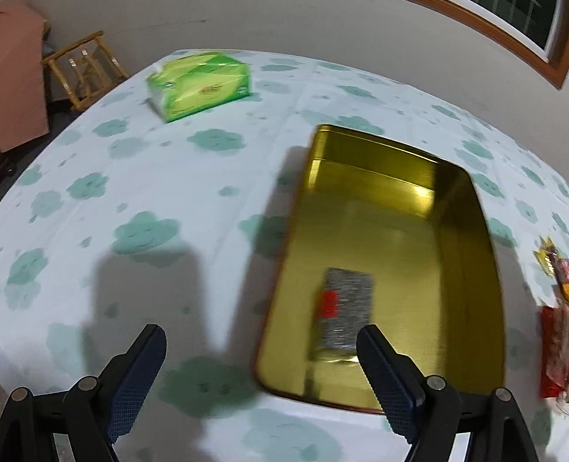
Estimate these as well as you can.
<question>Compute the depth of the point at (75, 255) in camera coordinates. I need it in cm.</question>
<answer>Its depth is about 20.2 cm.</answer>
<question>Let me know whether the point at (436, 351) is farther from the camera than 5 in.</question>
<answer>yes</answer>
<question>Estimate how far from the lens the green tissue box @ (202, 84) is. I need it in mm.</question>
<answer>Roughly 317 mm from the viewpoint.</answer>
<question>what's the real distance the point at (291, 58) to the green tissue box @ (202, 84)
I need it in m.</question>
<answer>Straight line: 0.284 m.</answer>
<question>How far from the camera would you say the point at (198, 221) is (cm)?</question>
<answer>Approximately 23.4 cm.</answer>
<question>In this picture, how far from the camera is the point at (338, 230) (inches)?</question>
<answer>Looks like 9.5 in.</answer>
